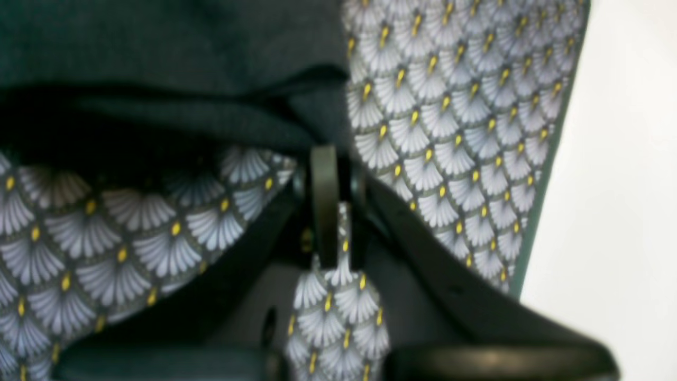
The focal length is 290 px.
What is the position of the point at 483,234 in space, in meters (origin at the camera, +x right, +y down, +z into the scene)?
(0.112, 0.034, 0.225)

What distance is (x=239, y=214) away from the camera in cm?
16.8

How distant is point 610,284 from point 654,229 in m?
0.085

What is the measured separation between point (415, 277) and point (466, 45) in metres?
0.206

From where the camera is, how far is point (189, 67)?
0.479 ft

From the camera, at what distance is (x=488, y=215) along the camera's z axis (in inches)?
8.87

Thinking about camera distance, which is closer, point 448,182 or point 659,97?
point 448,182

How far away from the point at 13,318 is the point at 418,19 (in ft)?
0.922

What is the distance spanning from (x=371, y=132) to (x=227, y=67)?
0.304ft

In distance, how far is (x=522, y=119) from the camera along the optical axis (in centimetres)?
22.8

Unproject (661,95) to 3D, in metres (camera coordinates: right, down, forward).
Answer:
(0.327, -0.097, 0.288)

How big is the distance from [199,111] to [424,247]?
130 millimetres

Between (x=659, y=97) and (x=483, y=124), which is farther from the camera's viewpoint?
(x=659, y=97)

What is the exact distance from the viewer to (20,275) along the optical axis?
136mm

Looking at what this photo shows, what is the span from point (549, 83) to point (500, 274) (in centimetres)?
16.0

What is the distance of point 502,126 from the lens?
8.76 inches

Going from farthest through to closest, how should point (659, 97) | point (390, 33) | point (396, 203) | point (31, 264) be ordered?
point (659, 97) → point (390, 33) → point (31, 264) → point (396, 203)

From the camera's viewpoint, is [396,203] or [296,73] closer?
[396,203]

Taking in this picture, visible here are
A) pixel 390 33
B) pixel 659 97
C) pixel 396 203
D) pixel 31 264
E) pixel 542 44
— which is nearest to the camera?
pixel 396 203

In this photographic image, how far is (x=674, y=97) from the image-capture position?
29.5 centimetres

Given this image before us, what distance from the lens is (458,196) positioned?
21.6 centimetres

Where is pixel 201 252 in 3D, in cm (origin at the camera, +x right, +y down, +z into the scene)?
(-7.7, 3.5, 16.2)

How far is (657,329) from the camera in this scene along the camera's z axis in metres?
0.312
